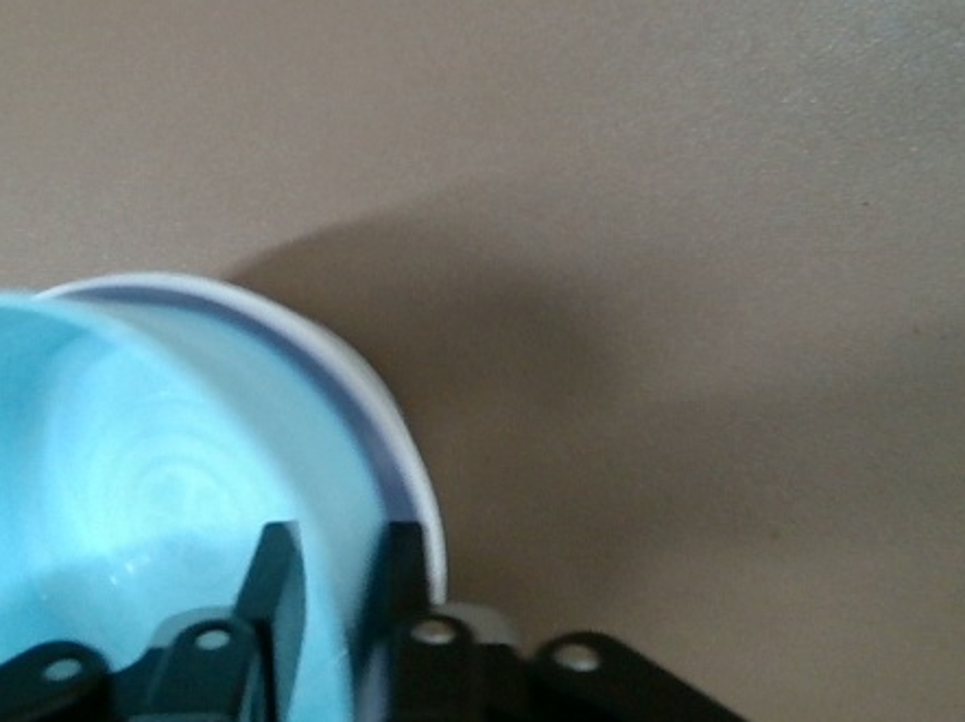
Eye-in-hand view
Q1. Need to know: does aligning with the blue bowl at [53, 465] require a leftward move of the jaws? Write 1 for yes and 0 for no.
A1. 1

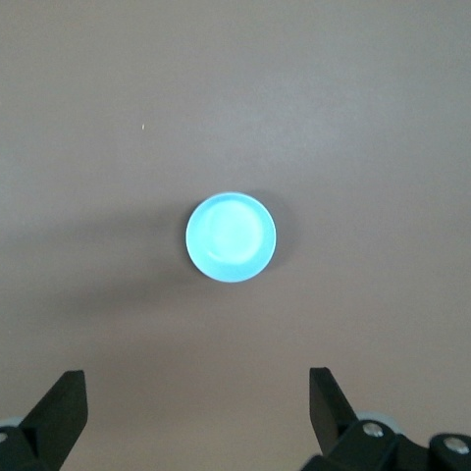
Q2. Need to know: does aligning with the blue bowl at [231, 231] require a leftward move of the jaws? Write 1 for yes and 0 for no.
A2. 0

